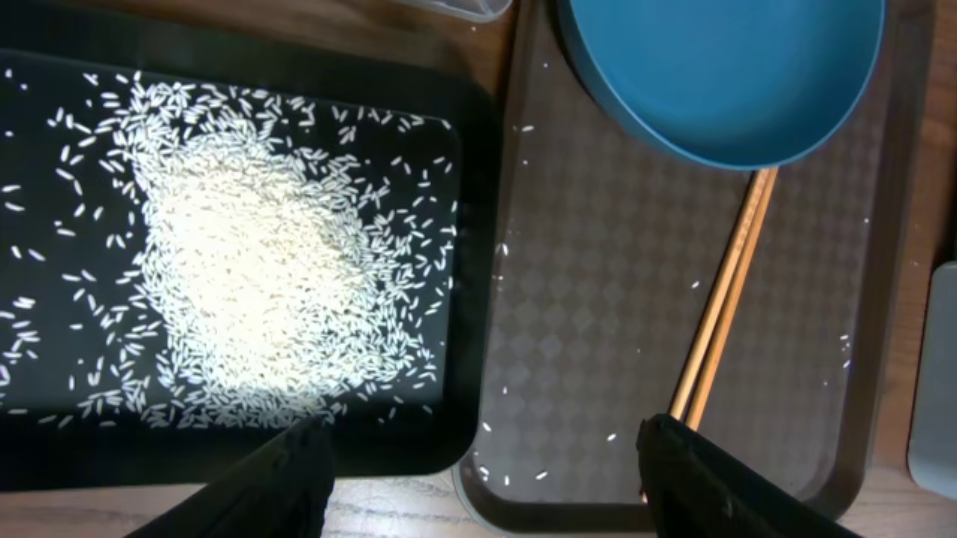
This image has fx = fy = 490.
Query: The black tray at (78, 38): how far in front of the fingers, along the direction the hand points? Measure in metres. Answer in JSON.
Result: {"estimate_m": 0.151}
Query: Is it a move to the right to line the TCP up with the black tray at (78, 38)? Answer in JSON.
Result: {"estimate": false}
